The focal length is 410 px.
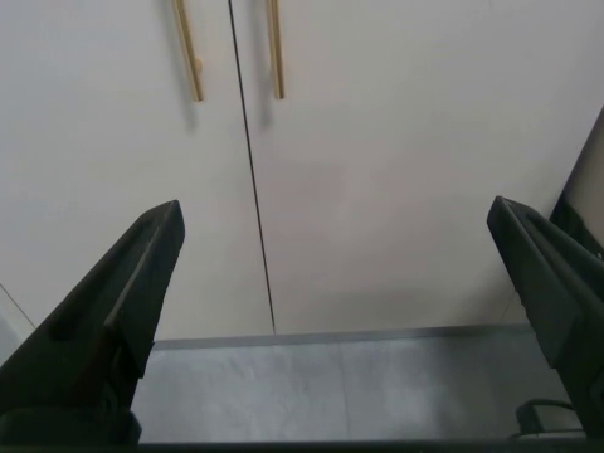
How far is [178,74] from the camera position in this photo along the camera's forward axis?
0.41 m

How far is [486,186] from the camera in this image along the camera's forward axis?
1.725ft

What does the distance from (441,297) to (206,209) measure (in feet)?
1.33

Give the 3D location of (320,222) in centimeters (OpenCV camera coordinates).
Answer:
(2.4, -0.6, 54.7)

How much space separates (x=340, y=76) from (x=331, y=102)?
29 millimetres

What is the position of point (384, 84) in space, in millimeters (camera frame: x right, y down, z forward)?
(85, -146, 426)

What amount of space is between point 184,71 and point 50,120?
0.498 ft

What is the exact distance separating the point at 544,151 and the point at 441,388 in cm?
47.5

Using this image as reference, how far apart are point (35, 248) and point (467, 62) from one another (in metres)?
0.57

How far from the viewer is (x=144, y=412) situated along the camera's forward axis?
2.440 feet

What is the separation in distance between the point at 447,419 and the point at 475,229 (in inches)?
14.60

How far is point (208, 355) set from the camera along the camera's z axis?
817mm

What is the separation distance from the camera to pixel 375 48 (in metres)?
0.40

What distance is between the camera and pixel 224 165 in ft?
1.57

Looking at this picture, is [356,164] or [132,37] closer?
[132,37]

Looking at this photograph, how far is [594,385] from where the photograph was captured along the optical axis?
3.15 inches

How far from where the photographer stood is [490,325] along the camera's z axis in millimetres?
813

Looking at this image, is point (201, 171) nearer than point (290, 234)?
Yes

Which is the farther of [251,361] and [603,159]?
[251,361]

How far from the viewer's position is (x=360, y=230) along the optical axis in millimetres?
562

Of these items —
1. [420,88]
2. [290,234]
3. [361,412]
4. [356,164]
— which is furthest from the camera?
[361,412]

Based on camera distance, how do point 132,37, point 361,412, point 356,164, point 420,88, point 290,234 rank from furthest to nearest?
point 361,412 > point 290,234 > point 356,164 > point 420,88 > point 132,37

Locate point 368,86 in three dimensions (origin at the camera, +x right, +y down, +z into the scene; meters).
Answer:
(0.068, -0.145, 0.426)
